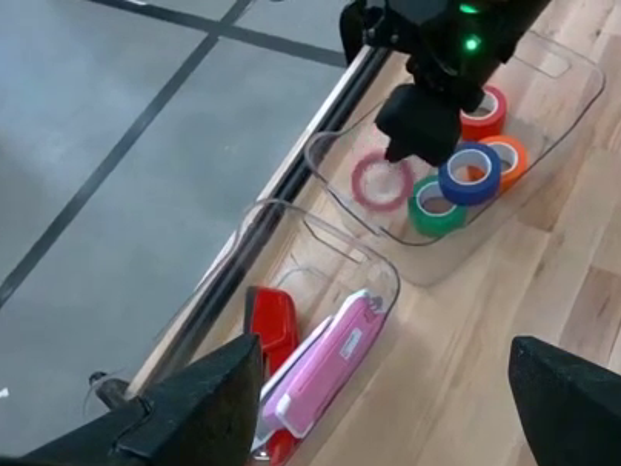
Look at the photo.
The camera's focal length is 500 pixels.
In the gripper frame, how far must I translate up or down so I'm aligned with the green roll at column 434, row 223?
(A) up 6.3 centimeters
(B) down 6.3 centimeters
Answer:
(B)
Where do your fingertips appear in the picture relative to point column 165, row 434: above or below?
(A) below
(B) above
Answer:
(B)
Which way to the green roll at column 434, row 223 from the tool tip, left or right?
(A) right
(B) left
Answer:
(A)
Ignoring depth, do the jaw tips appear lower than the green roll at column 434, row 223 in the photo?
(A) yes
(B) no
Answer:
(A)
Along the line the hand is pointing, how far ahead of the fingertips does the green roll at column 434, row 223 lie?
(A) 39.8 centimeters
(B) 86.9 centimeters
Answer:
(A)
